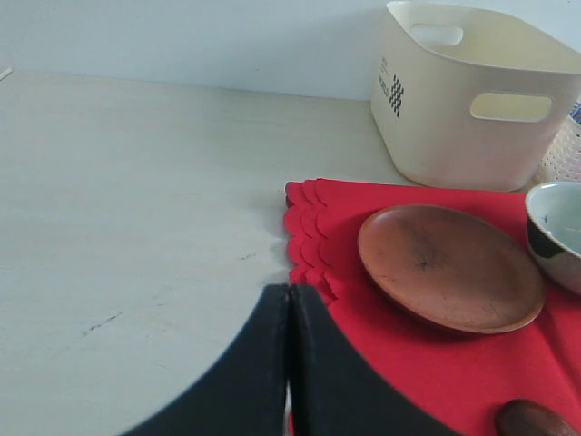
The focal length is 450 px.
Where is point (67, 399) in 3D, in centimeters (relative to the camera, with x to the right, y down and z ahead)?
(-12.8, 11.6, 26.1)

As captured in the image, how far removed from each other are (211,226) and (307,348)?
32.2 centimetres

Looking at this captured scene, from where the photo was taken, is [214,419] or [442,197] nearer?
[214,419]

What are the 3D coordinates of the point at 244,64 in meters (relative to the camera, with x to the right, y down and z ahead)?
(-0.062, -0.189, 0.631)

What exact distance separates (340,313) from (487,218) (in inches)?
7.57

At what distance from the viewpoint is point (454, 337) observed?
319 mm

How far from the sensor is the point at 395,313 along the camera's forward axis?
1.084 ft

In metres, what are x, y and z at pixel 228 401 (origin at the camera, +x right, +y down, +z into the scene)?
(-0.009, 0.030, 0.066)

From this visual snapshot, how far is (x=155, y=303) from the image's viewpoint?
323mm

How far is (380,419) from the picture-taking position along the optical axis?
0.203 feet

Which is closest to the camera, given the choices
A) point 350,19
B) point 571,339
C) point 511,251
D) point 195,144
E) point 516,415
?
point 516,415

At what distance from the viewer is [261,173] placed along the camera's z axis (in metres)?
0.476

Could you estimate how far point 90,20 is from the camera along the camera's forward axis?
1.957ft

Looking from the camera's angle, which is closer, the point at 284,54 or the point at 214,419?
the point at 214,419

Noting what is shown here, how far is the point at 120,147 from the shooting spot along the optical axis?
49.1cm

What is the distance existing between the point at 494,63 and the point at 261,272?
45.4cm

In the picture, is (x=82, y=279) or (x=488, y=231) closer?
(x=82, y=279)

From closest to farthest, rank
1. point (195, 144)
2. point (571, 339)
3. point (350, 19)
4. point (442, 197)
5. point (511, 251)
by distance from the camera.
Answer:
point (571, 339), point (511, 251), point (442, 197), point (195, 144), point (350, 19)

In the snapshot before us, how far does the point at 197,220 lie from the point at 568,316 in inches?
12.23

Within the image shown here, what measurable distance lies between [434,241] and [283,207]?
141 mm

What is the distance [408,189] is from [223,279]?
0.211 m

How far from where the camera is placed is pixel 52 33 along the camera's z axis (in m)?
0.605

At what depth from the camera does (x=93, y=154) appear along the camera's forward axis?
1.554 feet
